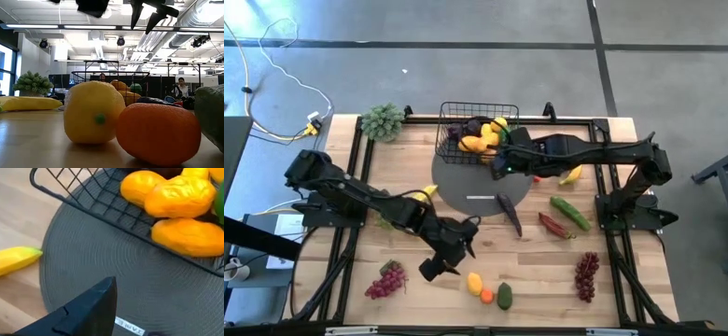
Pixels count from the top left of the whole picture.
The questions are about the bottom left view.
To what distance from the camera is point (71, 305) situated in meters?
0.078

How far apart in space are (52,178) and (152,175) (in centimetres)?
20.9

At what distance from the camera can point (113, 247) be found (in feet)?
1.282

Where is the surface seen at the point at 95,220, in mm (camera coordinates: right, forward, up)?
(-27, 416, 55)

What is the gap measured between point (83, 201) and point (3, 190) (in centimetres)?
16.7

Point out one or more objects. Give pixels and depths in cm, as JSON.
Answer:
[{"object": "dark grey round mat", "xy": [155, 294], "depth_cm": 34.9}]

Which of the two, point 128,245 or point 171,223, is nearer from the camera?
point 171,223

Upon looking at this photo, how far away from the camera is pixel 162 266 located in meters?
0.360

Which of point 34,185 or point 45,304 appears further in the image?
point 45,304

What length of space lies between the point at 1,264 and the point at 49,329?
0.370m

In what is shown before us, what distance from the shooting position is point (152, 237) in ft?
1.067

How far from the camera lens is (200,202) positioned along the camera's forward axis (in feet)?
0.959

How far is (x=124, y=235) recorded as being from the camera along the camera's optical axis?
393mm

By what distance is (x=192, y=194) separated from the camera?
11.35 inches

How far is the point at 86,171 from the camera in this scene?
17.89 inches

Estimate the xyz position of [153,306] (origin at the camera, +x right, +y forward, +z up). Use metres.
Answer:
(0.063, 0.344, -0.082)

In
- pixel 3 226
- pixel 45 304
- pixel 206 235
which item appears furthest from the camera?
pixel 3 226

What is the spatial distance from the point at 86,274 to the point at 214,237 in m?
0.207
